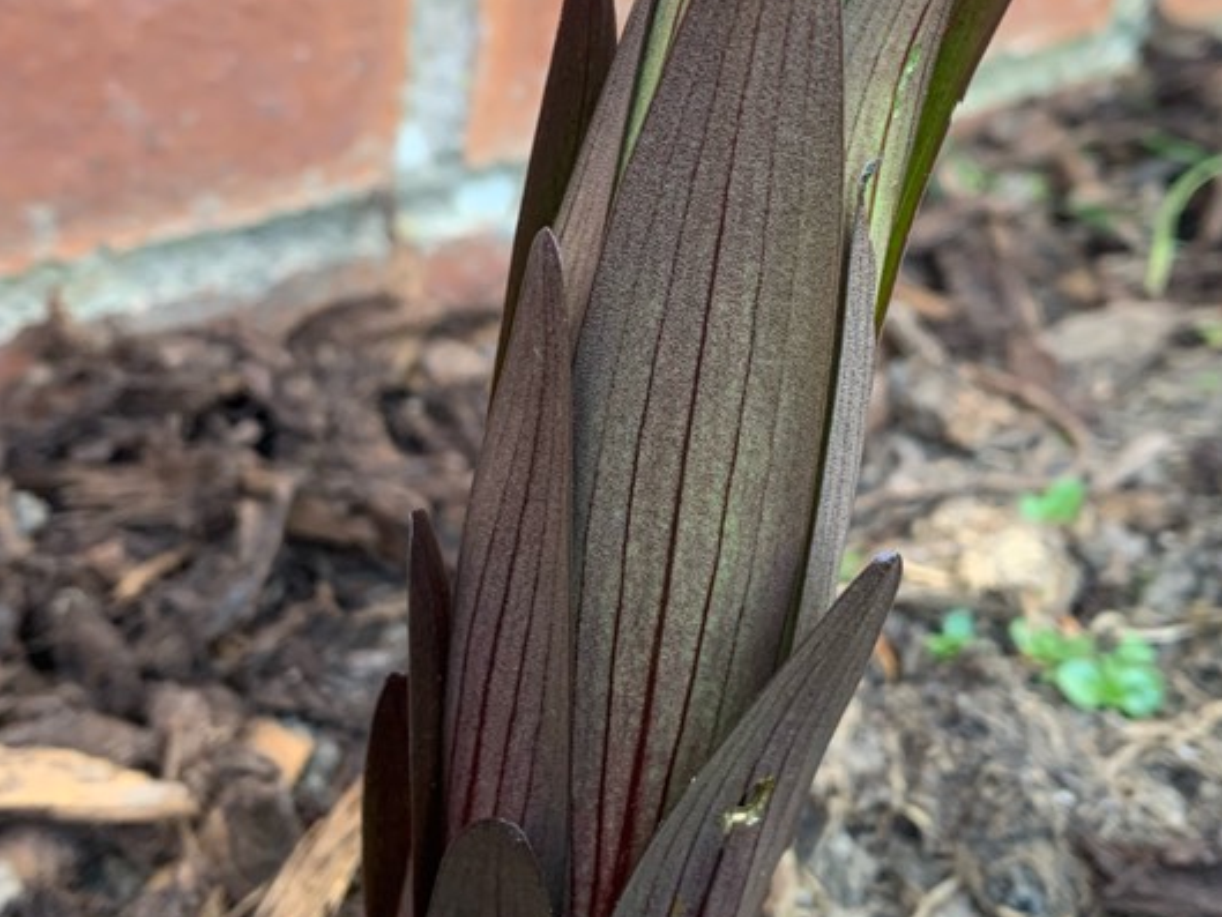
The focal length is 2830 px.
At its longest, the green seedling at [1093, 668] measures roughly 2.0 centimetres.
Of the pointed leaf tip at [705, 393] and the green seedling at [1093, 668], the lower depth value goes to the pointed leaf tip.
